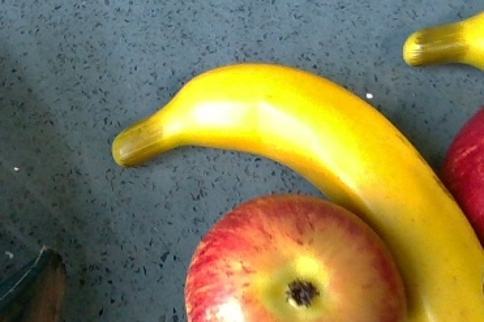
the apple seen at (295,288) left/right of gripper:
right
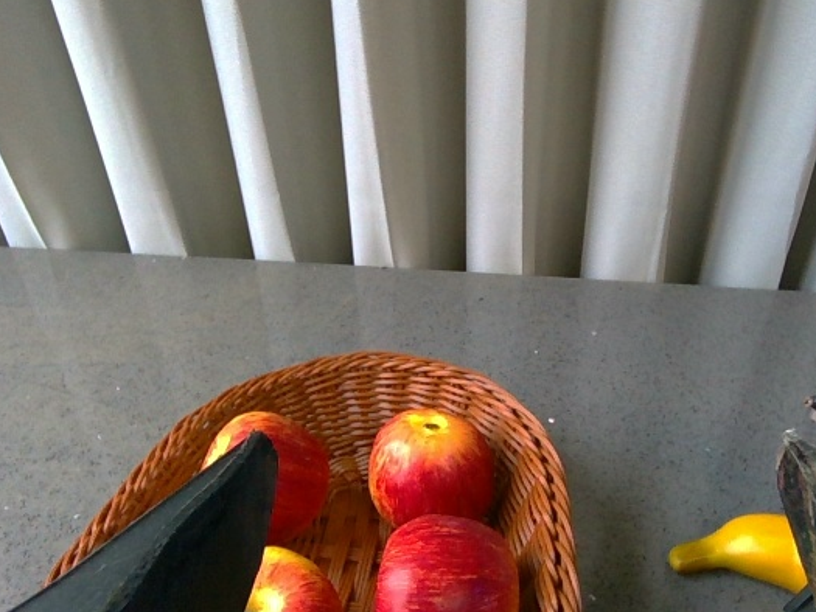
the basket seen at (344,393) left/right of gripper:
left
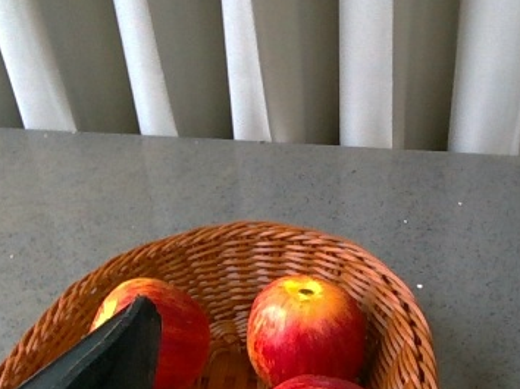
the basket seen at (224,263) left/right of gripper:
left
